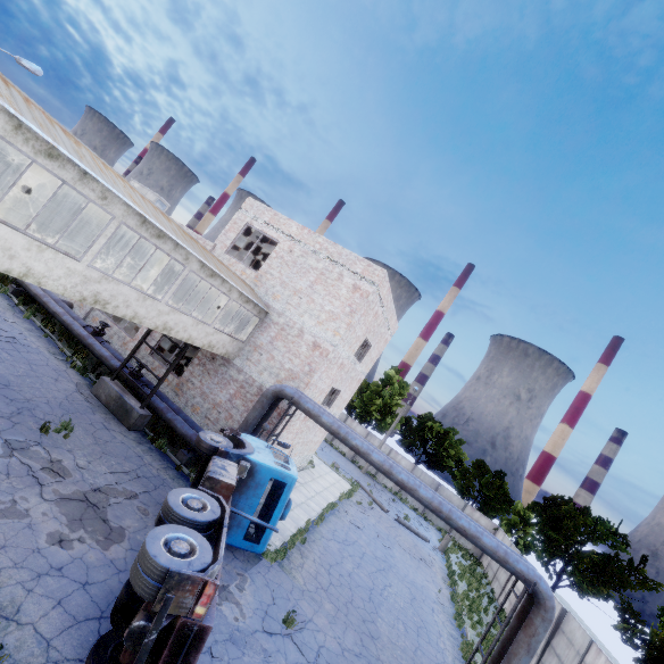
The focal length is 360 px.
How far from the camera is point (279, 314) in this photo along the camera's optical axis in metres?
18.7

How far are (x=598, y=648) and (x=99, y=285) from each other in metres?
24.0

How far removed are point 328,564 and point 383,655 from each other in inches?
153

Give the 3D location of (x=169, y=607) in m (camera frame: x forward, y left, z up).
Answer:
(5.79, 2.55, -4.32)

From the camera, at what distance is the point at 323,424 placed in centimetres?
1461

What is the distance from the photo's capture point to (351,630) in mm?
12825

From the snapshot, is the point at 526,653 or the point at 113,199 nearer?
the point at 113,199

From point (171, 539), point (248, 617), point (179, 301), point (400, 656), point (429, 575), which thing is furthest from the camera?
point (429, 575)

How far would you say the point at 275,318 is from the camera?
1869 cm

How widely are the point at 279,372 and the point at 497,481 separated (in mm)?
31815

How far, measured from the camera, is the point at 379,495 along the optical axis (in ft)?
111

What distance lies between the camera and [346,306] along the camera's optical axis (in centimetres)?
1798

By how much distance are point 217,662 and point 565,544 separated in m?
26.3

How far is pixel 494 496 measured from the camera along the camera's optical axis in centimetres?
3916

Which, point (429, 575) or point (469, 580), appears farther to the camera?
point (469, 580)

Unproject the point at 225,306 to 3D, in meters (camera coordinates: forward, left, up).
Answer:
(15.62, 4.60, 1.11)

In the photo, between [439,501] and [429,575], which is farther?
[429,575]

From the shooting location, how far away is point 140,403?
16.3 m

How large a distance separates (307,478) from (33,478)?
1745 cm

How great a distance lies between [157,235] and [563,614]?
25.8 metres

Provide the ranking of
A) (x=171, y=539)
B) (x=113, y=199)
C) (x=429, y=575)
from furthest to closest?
(x=429, y=575), (x=113, y=199), (x=171, y=539)

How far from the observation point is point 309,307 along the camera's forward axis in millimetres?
18414

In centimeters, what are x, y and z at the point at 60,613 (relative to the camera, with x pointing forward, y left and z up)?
(725, 535, -554)
